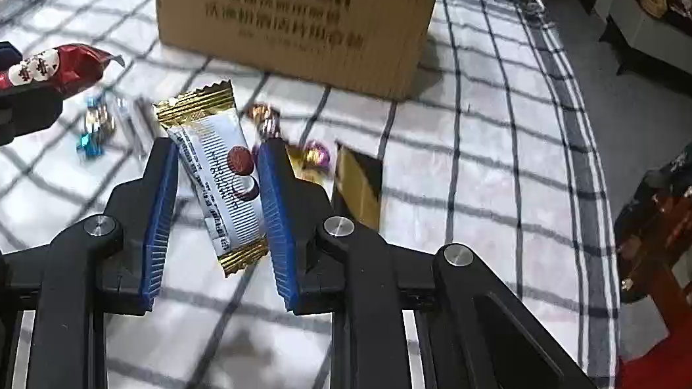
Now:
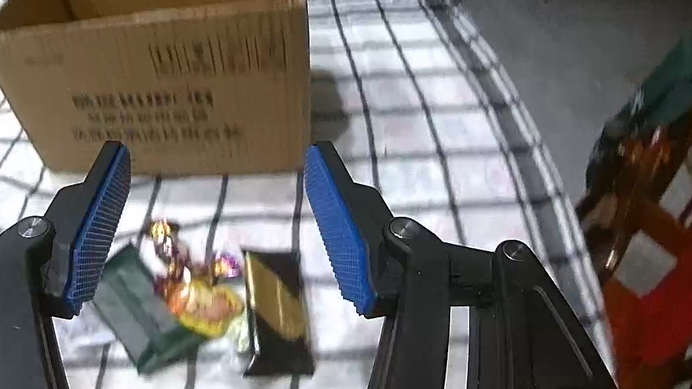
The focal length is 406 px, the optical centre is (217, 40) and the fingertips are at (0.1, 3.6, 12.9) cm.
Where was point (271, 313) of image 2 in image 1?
[356, 201]
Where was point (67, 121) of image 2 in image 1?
out of view
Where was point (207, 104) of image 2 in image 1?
[344, 6]
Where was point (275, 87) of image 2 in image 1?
[406, 6]
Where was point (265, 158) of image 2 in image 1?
[373, 74]
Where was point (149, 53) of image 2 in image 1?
out of view
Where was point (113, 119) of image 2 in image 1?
out of view
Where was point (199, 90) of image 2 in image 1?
out of view
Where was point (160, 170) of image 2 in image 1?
[272, 66]
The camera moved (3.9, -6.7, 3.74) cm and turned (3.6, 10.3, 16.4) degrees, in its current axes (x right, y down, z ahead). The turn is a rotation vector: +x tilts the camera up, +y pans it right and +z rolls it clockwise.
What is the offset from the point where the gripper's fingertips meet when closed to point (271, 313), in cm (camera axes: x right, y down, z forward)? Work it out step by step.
In image 1: (356, 201)
Lens distortion: too large to triangulate
Depth ≈ 19.6 cm
Right of the camera ≈ 3.2 cm
Down from the camera ≈ 15.9 cm
Offset = (right, down, depth) − fingertips = (3.2, 15.9, 19.6) − (0.1, 3.6, 12.9) = (3.1, 12.3, 6.7) cm
If I closed now, would that point be between the fingertips? no
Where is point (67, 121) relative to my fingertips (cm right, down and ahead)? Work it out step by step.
In image 1: out of view, so can't triangulate
Depth ≈ 29.1 cm
Right of the camera ≈ -11.5 cm
Down from the camera ≈ 6.2 cm
Offset = (right, down, depth) − fingertips = (-11.5, 6.2, 29.1) − (0.1, 3.6, 12.9) = (-11.6, 2.6, 16.2) cm
If I closed now, would that point be between the fingertips? no
